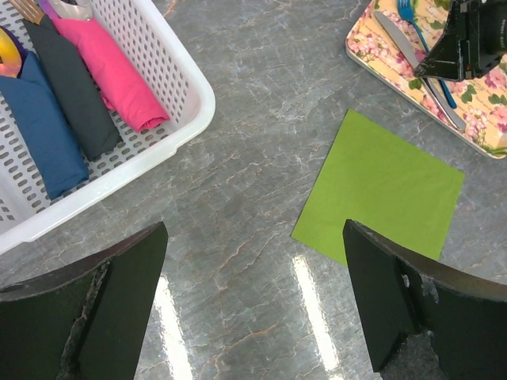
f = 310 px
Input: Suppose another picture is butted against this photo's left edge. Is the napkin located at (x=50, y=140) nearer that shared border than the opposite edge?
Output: Yes.
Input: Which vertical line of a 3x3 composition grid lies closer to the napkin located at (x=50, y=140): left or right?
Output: Left.
